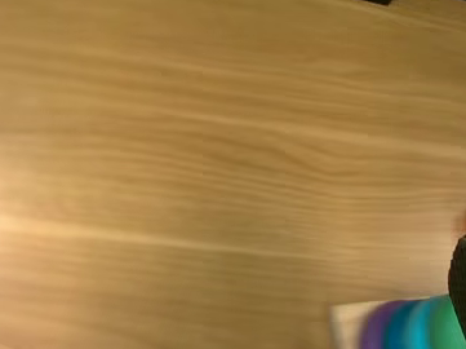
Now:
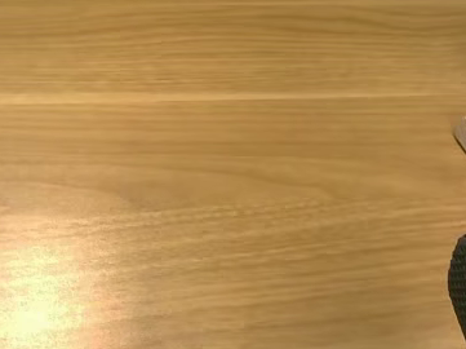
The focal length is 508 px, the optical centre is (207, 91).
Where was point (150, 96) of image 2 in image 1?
[67, 228]
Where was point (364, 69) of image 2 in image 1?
[269, 218]
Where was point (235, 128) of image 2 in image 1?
[138, 280]
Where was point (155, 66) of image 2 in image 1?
[78, 188]
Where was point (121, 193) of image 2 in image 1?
[21, 348]
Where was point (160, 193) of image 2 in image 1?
out of view
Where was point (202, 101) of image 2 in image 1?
[114, 241]
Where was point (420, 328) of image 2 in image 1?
out of view
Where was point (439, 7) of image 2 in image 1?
[355, 145]
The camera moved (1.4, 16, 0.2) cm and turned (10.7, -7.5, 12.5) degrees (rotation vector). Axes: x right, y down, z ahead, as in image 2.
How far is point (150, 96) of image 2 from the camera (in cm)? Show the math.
Same point in image 1: (67, 228)
Lens distortion: small
With the camera's turn undone = (67, 228) rotated by (-10.7, 7.5, -12.5) degrees = (173, 353)
Disparity in y = 353 - 96 = 257 px
Pixels from centre = 353 - 91 = 262 px
Depth = (focal length · move down - pixels from centre · move ahead) / disparity = (508 · 16 - 262 · 0.2) / 257 = (8128 - 52.4) / 257 = 8075.6 / 257 = 31.4 cm
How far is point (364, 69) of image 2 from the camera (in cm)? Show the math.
Same point in image 1: (269, 218)
Lens distortion: small
With the camera's turn undone = (269, 218) rotated by (-10.7, 7.5, -12.5) degrees = (384, 304)
Disparity in y = 304 - 69 = 235 px
Pixels from centre = 304 - 91 = 213 px
Depth = (focal length · move down - pixels from centre · move ahead) / disparity = (508 · 16 - 213 · 0.2) / 235 = (8128 - 42.6) / 235 = 8085.4 / 235 = 34.4 cm
